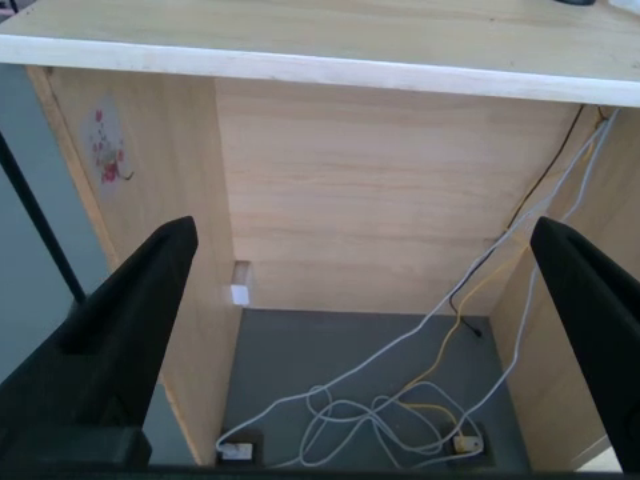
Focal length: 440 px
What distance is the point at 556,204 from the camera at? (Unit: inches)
38.7 in.
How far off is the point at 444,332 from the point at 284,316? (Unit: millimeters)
That's roughly 463 mm.
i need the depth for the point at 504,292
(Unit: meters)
It's 1.209 m away.
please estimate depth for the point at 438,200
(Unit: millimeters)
Close to 1012 mm.
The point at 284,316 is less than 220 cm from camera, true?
Yes
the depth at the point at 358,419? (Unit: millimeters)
The depth is 1098 mm.
